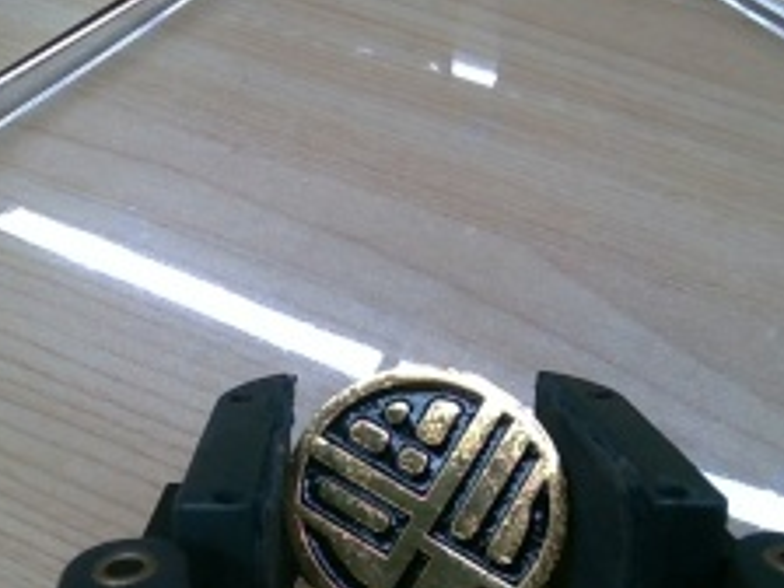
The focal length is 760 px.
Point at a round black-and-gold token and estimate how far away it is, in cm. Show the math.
Location: (425, 516)
Endpoints: (292, 504), (565, 504)
Span in the image = 565 − 292 = 273 px
Real span ≈ 3.0 cm
Depth = focal length × real span / span in the image = 760 × 3.0 / 273 = 8.4 cm
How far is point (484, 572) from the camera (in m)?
0.082
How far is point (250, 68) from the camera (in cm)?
15.8
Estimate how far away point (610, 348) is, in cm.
12.7
